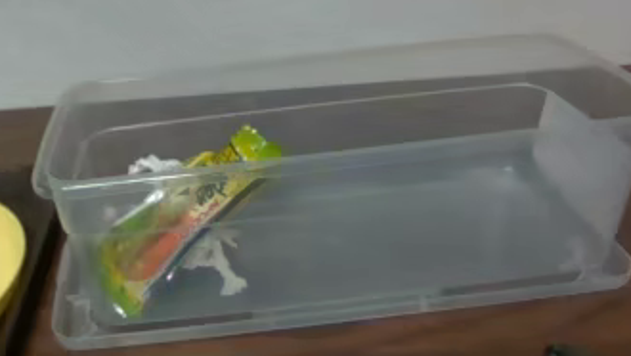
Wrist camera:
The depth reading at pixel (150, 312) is 33 cm.
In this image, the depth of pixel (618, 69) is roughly 37 cm.
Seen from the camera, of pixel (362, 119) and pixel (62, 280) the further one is pixel (362, 119).
